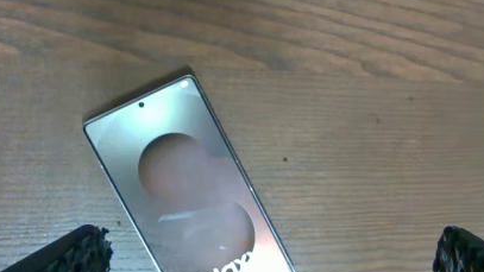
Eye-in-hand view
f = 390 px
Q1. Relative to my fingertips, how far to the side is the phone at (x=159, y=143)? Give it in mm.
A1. 79 mm to the left

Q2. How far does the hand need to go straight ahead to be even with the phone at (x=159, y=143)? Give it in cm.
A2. 15.6 cm

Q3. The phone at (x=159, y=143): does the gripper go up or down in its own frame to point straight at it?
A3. down

